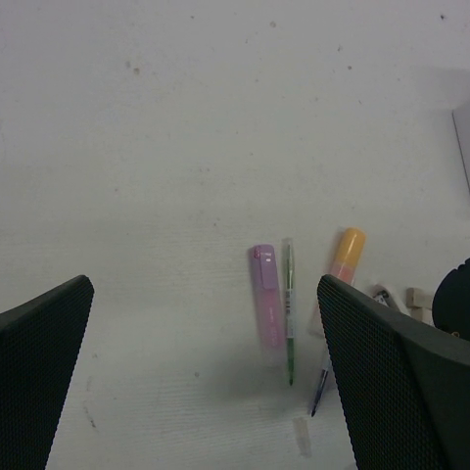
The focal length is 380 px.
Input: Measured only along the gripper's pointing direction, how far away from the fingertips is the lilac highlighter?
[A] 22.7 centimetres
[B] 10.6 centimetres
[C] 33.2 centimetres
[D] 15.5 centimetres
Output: [B] 10.6 centimetres
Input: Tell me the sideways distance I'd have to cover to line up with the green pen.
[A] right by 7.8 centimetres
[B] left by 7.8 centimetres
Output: [A] right by 7.8 centimetres
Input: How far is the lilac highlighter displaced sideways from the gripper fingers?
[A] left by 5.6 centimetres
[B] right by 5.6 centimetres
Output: [B] right by 5.6 centimetres
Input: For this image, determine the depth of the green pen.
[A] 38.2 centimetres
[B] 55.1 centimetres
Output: [A] 38.2 centimetres
